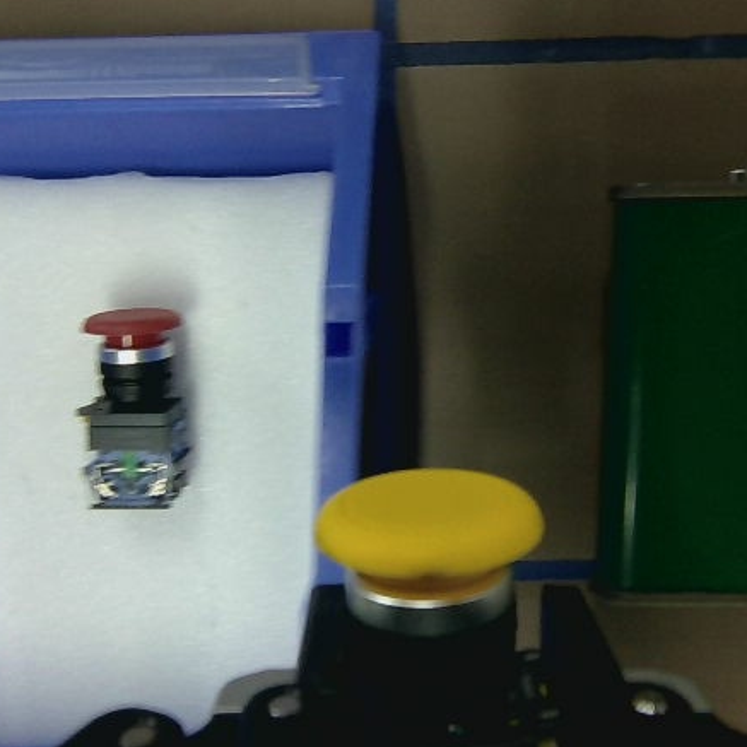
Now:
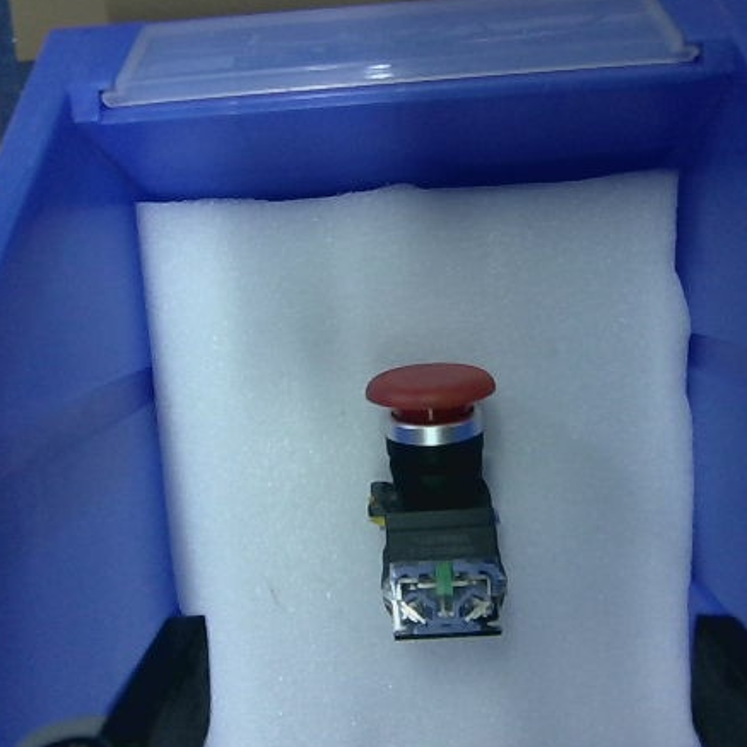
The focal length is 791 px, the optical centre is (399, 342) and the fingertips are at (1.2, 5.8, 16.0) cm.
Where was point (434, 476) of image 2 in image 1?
[127, 387]
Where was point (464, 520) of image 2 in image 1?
[144, 421]
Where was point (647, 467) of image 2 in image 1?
[303, 382]
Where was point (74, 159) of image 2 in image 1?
out of view
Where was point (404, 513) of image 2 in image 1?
[104, 415]
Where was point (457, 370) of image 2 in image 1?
[151, 311]
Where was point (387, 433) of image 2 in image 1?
[100, 355]
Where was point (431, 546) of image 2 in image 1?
[120, 439]
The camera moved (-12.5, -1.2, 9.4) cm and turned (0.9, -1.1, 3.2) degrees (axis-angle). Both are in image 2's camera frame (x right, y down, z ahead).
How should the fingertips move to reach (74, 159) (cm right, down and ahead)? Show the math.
Same point in image 1: out of view, so can't triangulate
Depth by eye ≈ 21.6 cm
Right of the camera = (x - centre x) · depth / focal length = (74 - 399) · 21.6 / 791 = -8.9 cm
Down from the camera = (y - centre y) · depth / focal length = (159 - 342) · 21.6 / 791 = -5.0 cm
From the fingertips = (right, down, depth) - fingertips = (-8.9, -5.0, 21.6) - (1.2, 5.8, 16.0) = (-10.1, -10.8, 5.6) cm
Between the fingers? no
